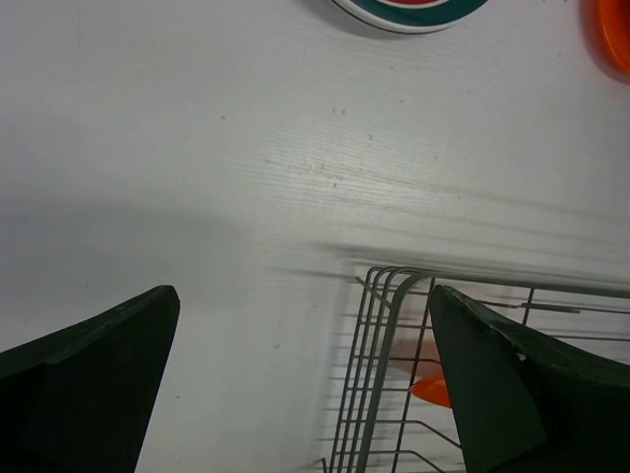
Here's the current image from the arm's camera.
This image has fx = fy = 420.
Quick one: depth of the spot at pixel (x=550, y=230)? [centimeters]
Roughly 40.4 centimeters from the viewpoint.
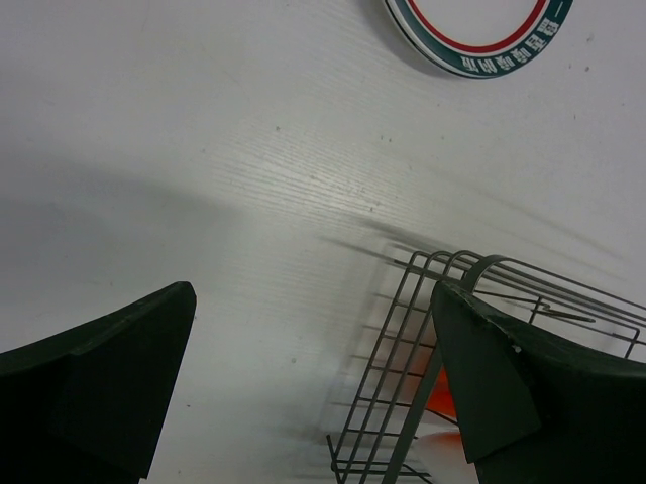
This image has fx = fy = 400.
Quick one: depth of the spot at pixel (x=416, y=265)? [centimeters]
Roughly 35.9 centimeters from the viewpoint.
